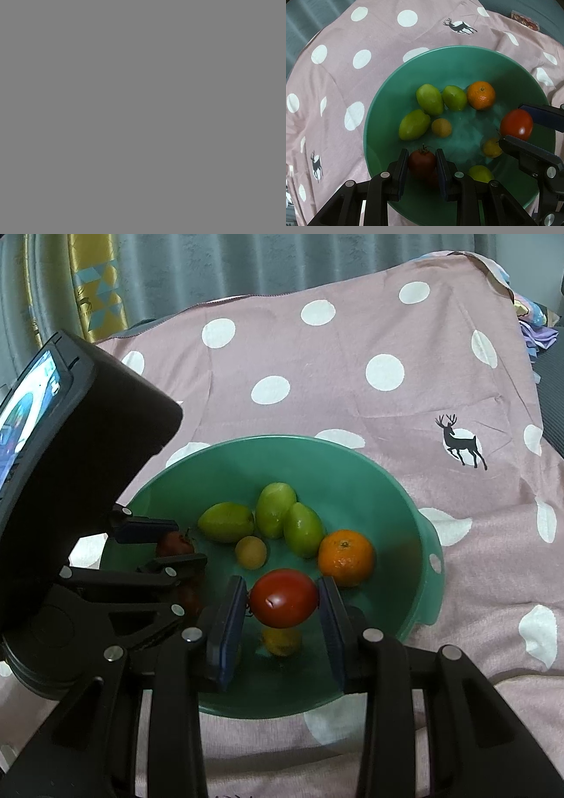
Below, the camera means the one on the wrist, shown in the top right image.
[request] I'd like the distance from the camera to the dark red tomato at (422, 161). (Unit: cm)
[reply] Around 10.1 cm.
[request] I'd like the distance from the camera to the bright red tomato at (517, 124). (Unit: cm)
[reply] Around 6.9 cm.
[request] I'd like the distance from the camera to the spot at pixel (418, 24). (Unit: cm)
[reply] Around 31.3 cm.
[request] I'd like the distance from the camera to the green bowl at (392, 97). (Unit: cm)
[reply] Around 15.2 cm.
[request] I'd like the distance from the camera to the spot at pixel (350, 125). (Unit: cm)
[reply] Around 22.6 cm.
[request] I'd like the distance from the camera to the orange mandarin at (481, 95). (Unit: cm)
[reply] Around 14.8 cm.
